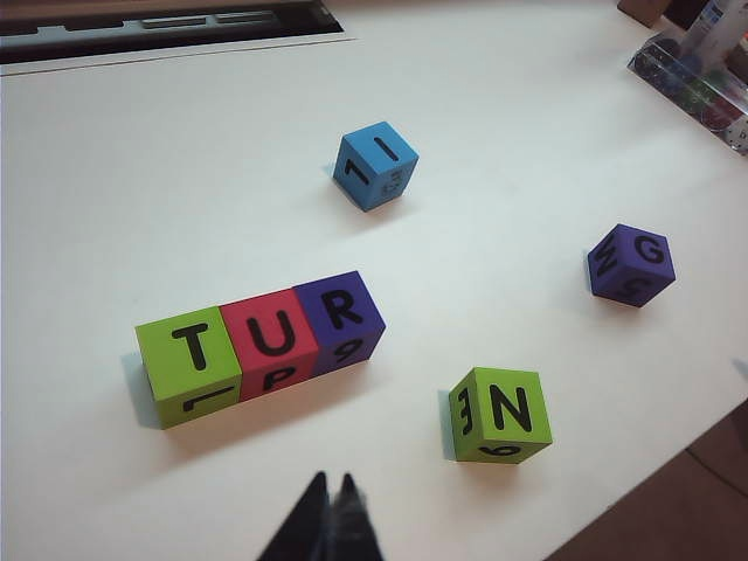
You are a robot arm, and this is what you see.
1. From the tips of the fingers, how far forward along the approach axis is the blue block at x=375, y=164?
Approximately 15.1 inches
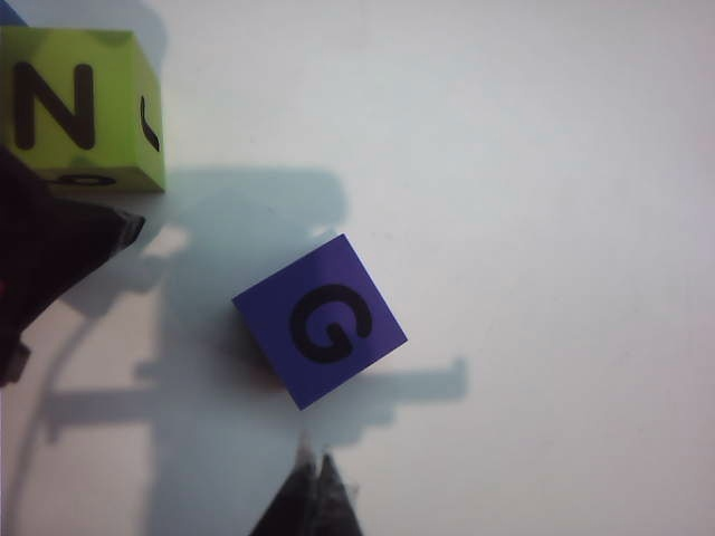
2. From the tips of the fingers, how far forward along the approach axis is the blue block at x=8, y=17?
Approximately 5.6 inches
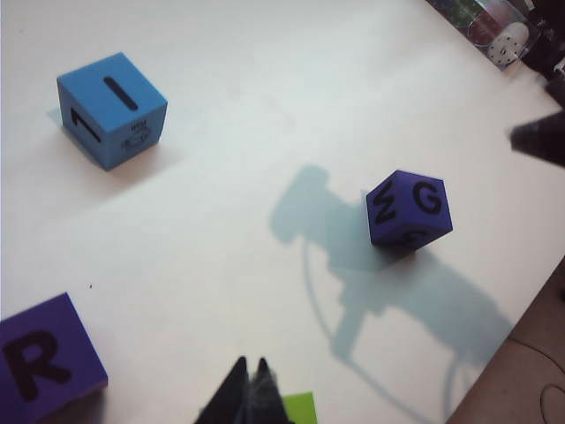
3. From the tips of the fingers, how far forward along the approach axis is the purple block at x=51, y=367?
Approximately 2.8 inches
